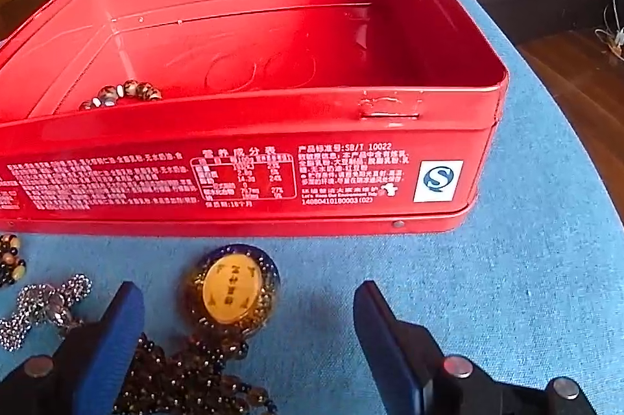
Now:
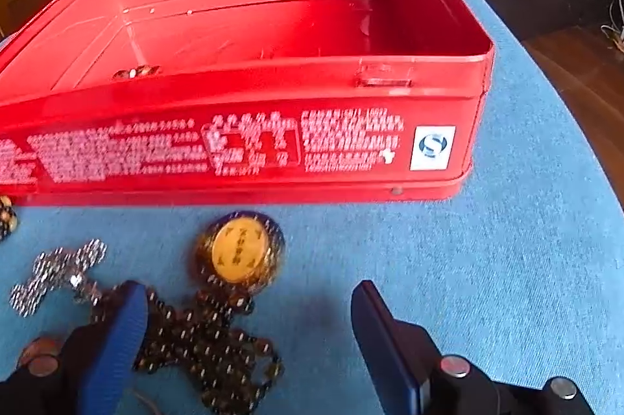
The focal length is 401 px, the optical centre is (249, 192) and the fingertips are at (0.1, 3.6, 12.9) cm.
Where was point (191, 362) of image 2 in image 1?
[182, 411]
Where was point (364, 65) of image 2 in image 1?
[368, 97]
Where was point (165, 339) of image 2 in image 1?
[154, 386]
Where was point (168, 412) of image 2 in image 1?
out of view
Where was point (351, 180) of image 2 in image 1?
[351, 214]
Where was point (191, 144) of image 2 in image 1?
[179, 176]
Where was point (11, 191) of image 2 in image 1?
out of view
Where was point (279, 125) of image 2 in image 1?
[274, 159]
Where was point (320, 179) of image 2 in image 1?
[317, 212]
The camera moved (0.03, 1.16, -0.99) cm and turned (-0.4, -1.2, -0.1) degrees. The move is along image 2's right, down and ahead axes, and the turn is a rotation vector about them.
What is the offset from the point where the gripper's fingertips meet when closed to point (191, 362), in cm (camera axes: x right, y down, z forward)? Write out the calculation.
In image 1: (182, 411)
Lens distortion: too large to triangulate
Depth ≈ 12.1 cm
Right of the camera ≈ -1.9 cm
Down from the camera ≈ 5.6 cm
From the fingertips = (right, down, depth) - fingertips = (-1.9, 5.6, 12.1) - (0.1, 3.6, 12.9) = (-2.0, 2.0, -0.8) cm
Is that point where the fingertips would close? maybe
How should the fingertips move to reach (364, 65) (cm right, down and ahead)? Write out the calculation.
In image 1: (368, 97)
Lens distortion: too large to triangulate
Depth ≈ 11.5 cm
Right of the camera ≈ 3.5 cm
Down from the camera ≈ -3.9 cm
From the fingertips = (right, down, depth) - fingertips = (3.5, -3.9, 11.5) - (0.1, 3.6, 12.9) = (3.4, -7.5, -1.4) cm
Is that point where the fingertips would close? no
